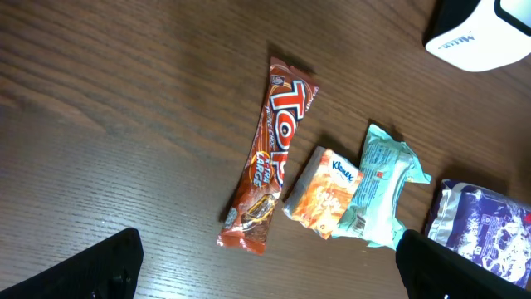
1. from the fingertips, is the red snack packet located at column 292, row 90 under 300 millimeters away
yes
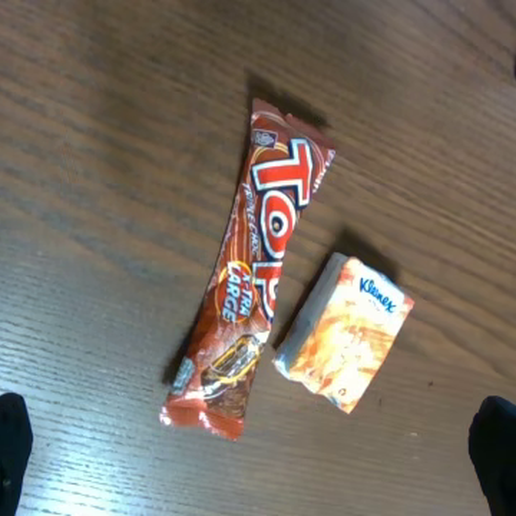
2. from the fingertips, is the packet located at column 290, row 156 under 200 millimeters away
yes
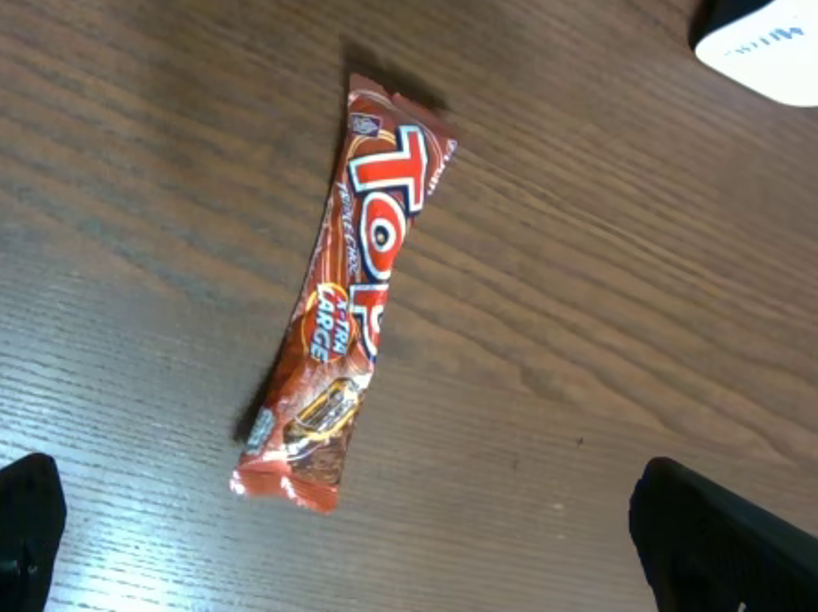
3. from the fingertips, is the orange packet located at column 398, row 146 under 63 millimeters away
no
